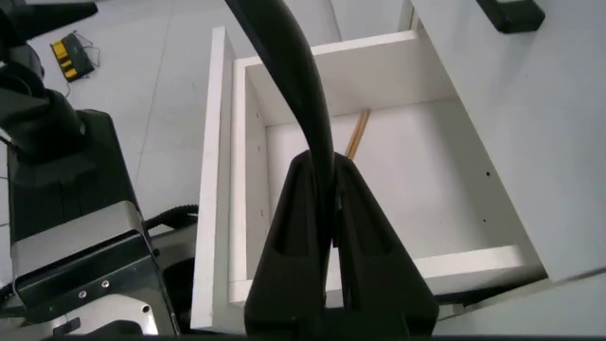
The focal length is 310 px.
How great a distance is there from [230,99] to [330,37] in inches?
29.20

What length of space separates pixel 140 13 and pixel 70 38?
39.0 centimetres

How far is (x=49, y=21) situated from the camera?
326 millimetres

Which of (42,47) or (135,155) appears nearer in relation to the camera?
(135,155)

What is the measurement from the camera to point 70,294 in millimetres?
387

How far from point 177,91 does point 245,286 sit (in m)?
1.142

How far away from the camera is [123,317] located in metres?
0.361

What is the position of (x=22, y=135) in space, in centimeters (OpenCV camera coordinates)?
(-37.9, -4.5, 41.8)

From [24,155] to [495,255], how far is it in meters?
0.600

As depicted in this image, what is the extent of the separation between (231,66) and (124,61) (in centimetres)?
128.4

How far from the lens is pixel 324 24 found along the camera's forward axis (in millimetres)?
1059

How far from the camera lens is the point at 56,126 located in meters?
0.433

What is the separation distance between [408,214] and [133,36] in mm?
1614

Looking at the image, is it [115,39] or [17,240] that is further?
[115,39]

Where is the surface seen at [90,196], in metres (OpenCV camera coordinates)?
(-0.295, 0.038, 0.430)

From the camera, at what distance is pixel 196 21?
4.729 feet

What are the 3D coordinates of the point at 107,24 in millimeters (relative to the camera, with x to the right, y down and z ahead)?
(-1014, -758, 1609)

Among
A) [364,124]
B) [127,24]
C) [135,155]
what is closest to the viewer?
[364,124]

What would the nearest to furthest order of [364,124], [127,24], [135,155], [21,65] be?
[21,65] < [364,124] < [135,155] < [127,24]

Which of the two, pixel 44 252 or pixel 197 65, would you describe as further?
pixel 197 65

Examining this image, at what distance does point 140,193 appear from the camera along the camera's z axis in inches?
40.92

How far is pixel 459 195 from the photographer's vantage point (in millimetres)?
423

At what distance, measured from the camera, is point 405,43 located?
0.430 metres
